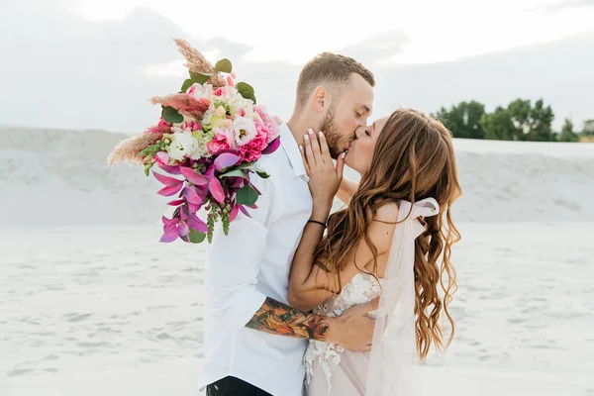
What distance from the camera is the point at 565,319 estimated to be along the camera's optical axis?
799 centimetres

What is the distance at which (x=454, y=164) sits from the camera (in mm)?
2963

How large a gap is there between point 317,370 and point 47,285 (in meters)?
7.18

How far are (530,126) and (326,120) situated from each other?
47.0 m

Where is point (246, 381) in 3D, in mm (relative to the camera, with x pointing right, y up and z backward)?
(-188, -679, -2631)

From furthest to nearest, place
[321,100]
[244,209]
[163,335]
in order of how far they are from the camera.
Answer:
1. [163,335]
2. [321,100]
3. [244,209]

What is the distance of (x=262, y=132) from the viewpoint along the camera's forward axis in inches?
103

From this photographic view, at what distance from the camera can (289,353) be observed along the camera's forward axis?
2.78 m

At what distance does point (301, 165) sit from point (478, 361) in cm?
434

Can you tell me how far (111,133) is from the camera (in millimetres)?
19547

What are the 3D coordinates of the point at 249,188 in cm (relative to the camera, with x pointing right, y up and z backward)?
(-17, 3, -252)

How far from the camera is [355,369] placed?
2.86 m

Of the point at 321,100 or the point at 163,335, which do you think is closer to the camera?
the point at 321,100

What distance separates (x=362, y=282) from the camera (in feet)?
9.52

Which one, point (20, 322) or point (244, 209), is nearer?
point (244, 209)

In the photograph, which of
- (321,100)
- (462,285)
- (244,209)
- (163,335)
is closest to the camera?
(244,209)

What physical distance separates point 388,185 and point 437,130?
1.04 feet

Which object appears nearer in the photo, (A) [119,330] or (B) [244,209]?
(B) [244,209]

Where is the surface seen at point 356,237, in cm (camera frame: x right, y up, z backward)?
(24, -15, -280)

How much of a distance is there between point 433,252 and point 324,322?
659 millimetres

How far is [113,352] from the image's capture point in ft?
21.7

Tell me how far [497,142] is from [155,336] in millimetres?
21904

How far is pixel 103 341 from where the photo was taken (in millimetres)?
6965
